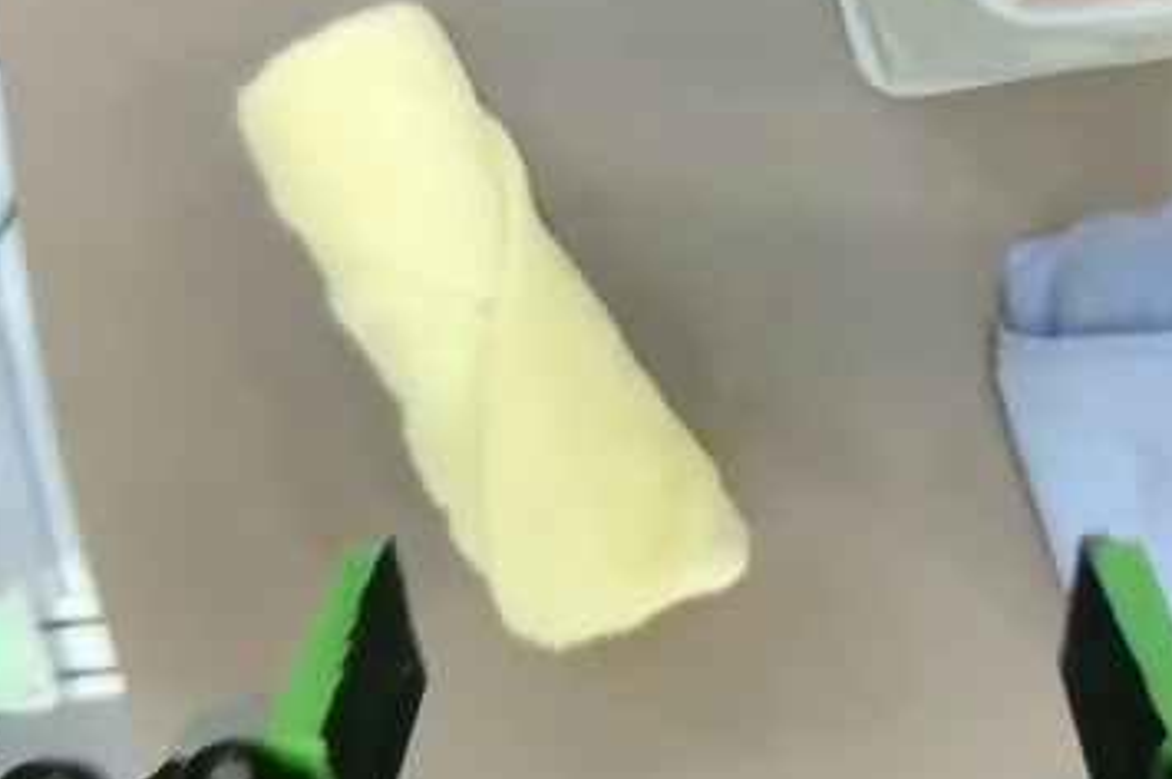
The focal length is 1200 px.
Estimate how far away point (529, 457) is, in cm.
37.0
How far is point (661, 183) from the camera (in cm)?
45.0
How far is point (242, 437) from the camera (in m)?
0.44
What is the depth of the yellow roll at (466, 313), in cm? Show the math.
Physical size ≈ 21.4 cm
Edges: (301, 44), (652, 615)
Size in pixels = √((652 − 301)² + (615 − 44)²) = 670 px
Depth = focal length × physical size / size in pixels = 1200 × 21.4 / 670 = 38.3 cm
